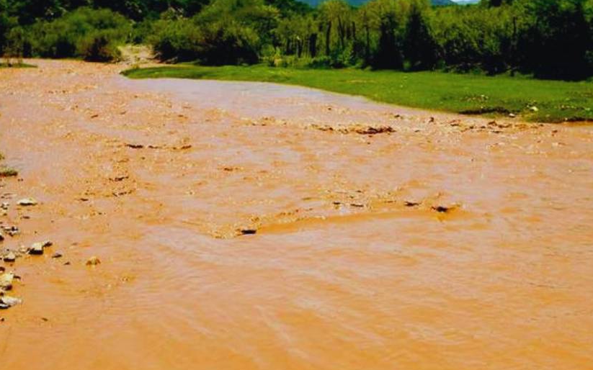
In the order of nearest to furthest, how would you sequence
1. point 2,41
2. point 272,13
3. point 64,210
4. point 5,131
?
point 64,210
point 5,131
point 2,41
point 272,13

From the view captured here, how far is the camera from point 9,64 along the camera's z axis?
56.7 m

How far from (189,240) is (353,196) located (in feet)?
13.2

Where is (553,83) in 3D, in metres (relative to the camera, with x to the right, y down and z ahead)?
(13.57, -5.35, 35.15)

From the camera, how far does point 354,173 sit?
15803 millimetres

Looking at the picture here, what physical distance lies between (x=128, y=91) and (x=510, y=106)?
21.6 metres

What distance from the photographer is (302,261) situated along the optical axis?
9737mm

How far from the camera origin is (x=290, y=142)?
67.0ft

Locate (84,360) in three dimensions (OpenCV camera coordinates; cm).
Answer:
(-217, 180, 678)

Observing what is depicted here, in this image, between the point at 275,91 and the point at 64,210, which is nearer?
the point at 64,210

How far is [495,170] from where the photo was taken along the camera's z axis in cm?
1593

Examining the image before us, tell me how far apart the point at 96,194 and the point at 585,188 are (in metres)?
10.2

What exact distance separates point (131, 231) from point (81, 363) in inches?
183

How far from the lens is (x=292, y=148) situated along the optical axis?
1931 centimetres

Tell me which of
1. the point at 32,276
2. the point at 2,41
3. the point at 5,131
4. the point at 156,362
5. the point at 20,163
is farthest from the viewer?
the point at 2,41

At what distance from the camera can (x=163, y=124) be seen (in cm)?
2431

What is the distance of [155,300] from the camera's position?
27.2 ft

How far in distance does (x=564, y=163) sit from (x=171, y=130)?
12.7m

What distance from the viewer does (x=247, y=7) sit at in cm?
7176

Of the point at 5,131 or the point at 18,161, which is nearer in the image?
the point at 18,161

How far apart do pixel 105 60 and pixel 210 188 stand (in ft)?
196

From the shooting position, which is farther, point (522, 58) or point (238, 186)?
point (522, 58)

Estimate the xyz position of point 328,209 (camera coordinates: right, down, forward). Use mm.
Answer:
(612, 469, 12508)
